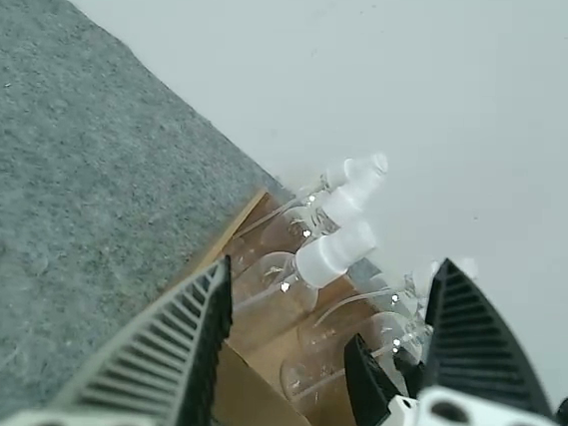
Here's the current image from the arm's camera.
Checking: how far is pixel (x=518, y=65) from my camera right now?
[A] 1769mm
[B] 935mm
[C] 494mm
C
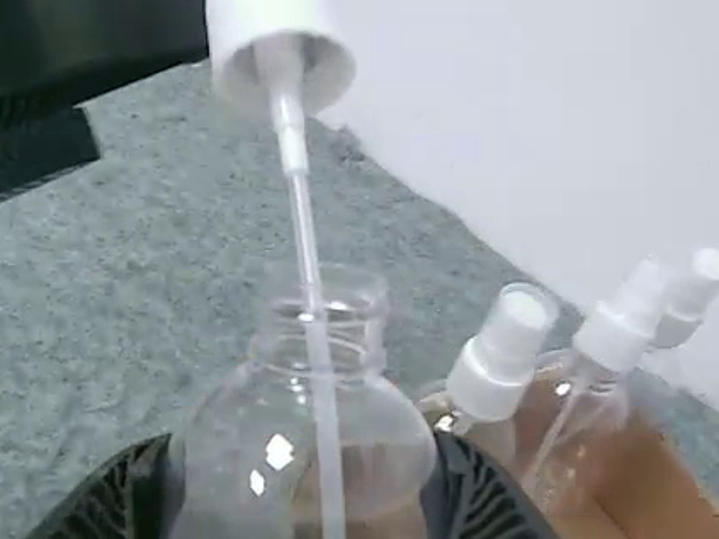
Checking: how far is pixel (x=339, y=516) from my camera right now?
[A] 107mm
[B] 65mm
A
